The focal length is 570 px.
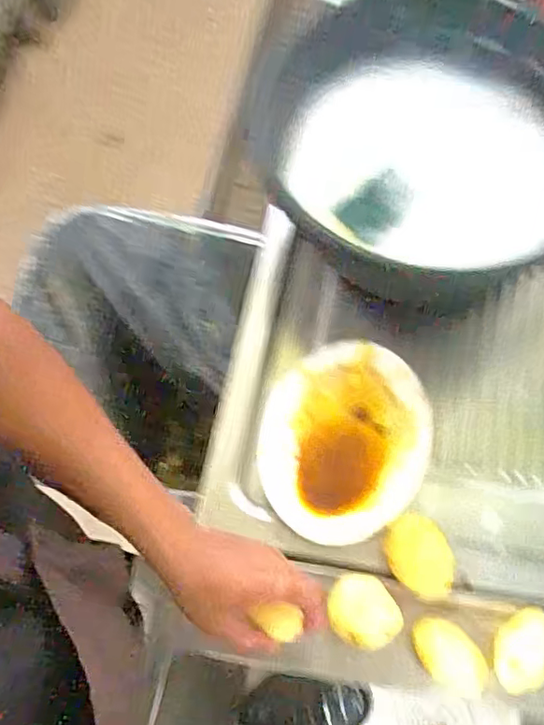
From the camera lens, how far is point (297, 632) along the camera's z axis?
455 millimetres

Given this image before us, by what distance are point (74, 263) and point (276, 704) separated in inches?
32.41

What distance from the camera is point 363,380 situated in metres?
0.633

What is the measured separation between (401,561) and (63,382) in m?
0.346

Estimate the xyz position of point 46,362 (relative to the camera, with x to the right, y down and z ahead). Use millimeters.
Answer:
(-171, 5, 462)

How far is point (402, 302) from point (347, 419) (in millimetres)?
188

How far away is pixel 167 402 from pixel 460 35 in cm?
76.2

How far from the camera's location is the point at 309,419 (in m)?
0.631

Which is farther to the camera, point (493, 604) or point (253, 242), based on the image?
point (253, 242)

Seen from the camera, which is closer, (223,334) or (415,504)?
(415,504)

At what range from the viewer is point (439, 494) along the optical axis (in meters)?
0.582

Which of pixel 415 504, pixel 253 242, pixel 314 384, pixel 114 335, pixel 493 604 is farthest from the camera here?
pixel 114 335

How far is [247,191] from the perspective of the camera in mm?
1141

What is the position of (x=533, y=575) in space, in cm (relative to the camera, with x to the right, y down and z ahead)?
(26.2, 21.1, 52.1)

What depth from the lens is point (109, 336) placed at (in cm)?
108.9

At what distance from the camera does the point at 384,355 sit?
63.1cm

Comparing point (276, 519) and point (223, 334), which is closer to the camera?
point (276, 519)

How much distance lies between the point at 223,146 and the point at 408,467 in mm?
711

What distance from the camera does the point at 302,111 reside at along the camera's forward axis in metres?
0.897

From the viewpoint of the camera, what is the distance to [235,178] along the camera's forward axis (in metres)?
1.123

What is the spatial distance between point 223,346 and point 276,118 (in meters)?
0.374

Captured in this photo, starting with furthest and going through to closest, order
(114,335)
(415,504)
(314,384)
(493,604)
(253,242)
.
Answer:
1. (114,335)
2. (253,242)
3. (314,384)
4. (415,504)
5. (493,604)

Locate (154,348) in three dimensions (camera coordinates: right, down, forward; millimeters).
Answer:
(-217, -16, 1121)
